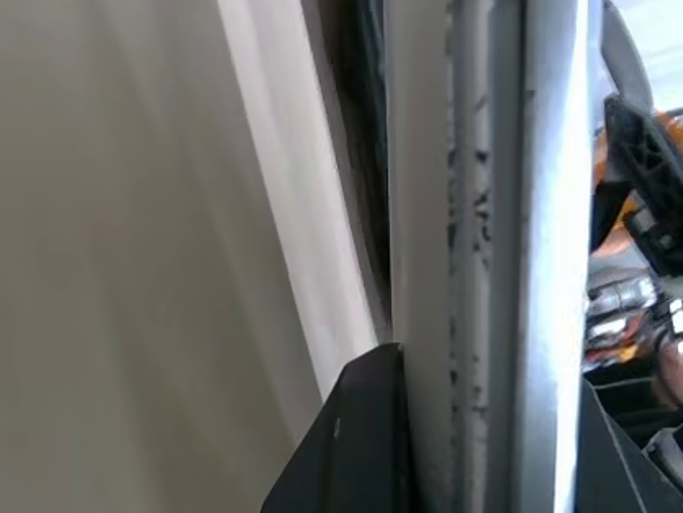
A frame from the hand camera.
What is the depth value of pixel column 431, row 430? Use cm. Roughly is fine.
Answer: 6
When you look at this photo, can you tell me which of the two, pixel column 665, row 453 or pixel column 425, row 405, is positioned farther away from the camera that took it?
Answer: pixel column 665, row 453
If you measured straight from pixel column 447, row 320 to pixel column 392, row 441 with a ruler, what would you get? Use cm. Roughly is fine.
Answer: 2
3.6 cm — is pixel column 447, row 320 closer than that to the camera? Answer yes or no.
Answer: no
